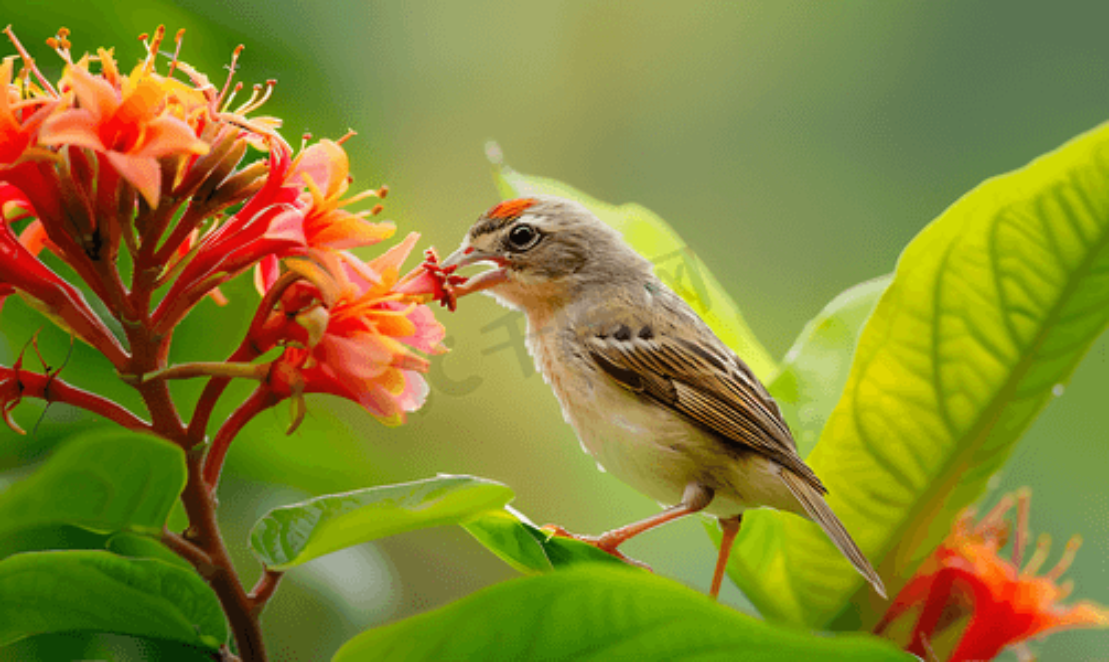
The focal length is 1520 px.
**Question:** width of the bird at pixel (644, 378)?
A: 5.8 cm
B: 4.1 cm
**Answer:** A: 5.8 cm

**Question:** Looking at this picture, how long is the bird at pixel (644, 378)?
A: 5.9 cm
B: 12.5 cm
C: 26.4 cm
D: 56.0 cm
**Answer:** B: 12.5 cm

